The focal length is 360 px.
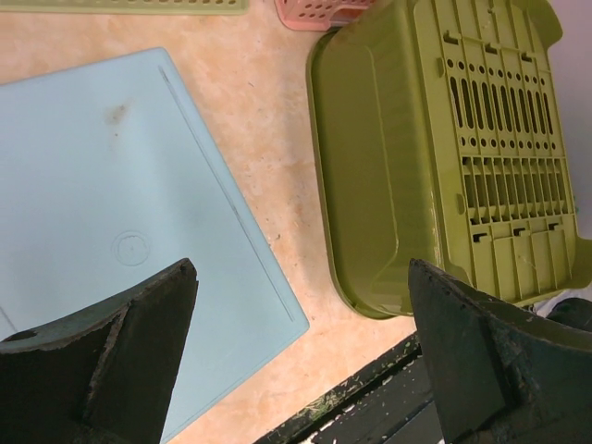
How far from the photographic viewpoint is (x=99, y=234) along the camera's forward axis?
0.813 ft

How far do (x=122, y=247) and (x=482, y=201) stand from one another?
318 millimetres

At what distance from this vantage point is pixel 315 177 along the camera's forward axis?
436 millimetres

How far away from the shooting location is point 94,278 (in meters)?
0.243

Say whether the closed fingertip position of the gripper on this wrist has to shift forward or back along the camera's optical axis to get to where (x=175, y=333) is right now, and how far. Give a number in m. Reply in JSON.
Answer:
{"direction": "back", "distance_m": 0.025}

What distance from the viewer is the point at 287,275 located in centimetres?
40.4

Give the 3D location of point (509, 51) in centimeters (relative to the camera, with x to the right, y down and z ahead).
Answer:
(23.0, -18.9, 39.4)

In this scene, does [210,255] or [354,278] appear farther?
[354,278]

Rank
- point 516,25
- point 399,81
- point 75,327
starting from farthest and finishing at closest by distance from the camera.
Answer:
point 516,25, point 399,81, point 75,327

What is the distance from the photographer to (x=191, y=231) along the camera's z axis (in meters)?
0.278

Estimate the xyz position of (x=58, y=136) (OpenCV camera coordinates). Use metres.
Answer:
(-0.164, -0.058, 0.242)

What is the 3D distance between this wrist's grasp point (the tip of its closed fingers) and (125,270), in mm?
163

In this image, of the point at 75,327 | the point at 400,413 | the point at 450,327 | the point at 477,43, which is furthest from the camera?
the point at 400,413

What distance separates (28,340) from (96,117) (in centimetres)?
22.8

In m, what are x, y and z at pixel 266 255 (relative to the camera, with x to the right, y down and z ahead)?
(-0.029, 0.028, 0.308)

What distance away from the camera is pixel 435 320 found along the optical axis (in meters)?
0.117

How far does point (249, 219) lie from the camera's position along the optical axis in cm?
30.3

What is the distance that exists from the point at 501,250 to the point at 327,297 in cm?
19.1

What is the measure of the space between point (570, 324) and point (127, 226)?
505mm

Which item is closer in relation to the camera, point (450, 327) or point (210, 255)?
point (450, 327)

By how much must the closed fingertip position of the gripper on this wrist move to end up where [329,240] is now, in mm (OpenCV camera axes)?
(33, 3, 280)

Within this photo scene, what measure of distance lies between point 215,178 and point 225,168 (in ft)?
0.041

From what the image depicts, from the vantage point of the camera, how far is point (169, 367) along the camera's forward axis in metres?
0.120

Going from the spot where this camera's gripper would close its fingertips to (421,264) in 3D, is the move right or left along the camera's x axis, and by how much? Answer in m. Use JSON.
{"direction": "right", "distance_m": 0.044}

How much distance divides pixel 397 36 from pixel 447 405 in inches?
12.88

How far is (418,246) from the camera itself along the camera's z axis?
329mm

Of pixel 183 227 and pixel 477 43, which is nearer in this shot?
pixel 183 227
